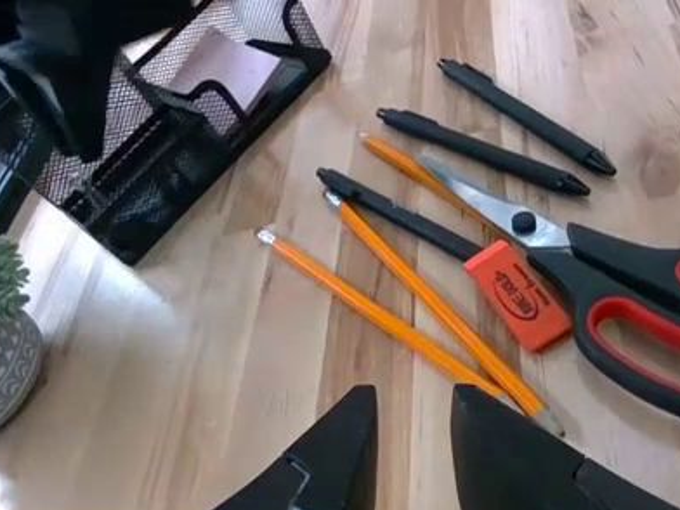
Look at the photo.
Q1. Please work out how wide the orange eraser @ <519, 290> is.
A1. The width of the orange eraser @ <519, 290> is 19mm.

